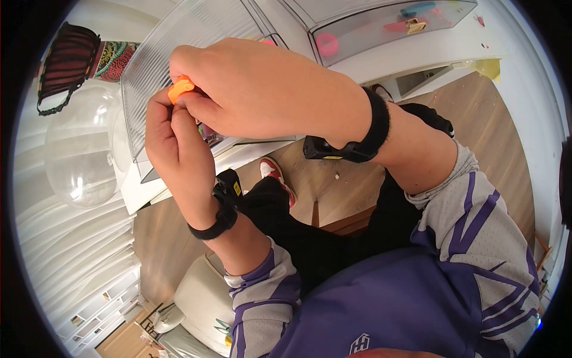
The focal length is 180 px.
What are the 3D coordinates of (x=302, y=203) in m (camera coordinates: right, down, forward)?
(0.049, 0.122, 1.055)

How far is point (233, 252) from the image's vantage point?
264 millimetres

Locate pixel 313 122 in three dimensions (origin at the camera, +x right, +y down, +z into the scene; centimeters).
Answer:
(1.4, -4.4, 13.1)

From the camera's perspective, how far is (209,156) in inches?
7.13

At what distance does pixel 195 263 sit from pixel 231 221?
930mm

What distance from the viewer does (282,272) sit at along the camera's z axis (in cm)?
32.8

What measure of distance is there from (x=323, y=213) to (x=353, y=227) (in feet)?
1.574

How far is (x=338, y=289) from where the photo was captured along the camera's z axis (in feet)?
0.967

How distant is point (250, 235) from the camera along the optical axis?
29.7 cm

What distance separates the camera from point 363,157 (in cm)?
16.7

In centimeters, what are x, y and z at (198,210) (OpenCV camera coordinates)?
(-11.2, 3.3, 19.3)

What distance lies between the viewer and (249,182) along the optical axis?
1.107 metres

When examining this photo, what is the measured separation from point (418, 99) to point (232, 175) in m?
1.049

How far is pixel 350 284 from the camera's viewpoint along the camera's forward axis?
11.30 inches

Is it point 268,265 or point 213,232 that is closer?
point 213,232

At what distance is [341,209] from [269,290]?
77.8cm

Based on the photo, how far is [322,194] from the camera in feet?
3.350

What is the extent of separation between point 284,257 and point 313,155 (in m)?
0.256

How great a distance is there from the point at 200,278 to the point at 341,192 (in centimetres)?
93.5
